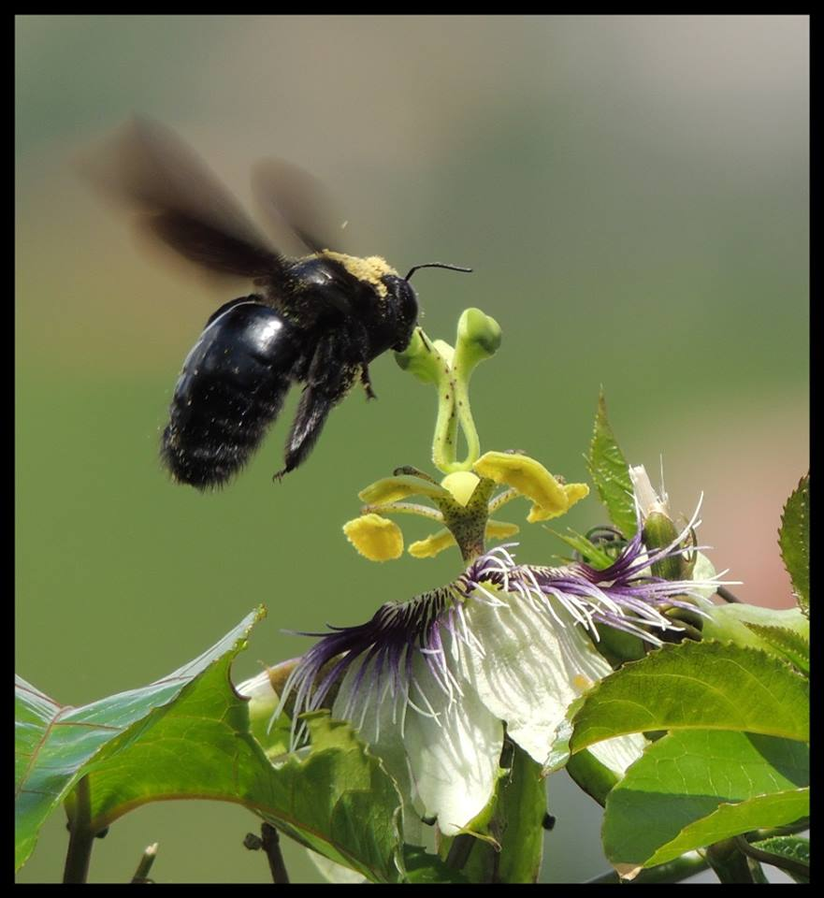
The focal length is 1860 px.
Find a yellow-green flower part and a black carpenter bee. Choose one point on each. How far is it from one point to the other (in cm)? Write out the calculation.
Yellow-green flower part: at (531, 484), depth: about 17.4 cm
Black carpenter bee: at (264, 325), depth: about 19.6 cm
Difference in the image plane: about 3.1 cm
Depth difference = 19.6 - 17.4 = 2.2 cm
Straight-line distance = sqrt(difference in the image plane^2 + depth difference^2) = sqrt(3.1^2 + 2.2^2) = 3.8 cm
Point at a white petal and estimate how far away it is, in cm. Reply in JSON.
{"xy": [433, 745], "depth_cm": 15.4}
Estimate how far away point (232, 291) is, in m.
0.207
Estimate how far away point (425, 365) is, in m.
0.188
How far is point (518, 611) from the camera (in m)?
0.165
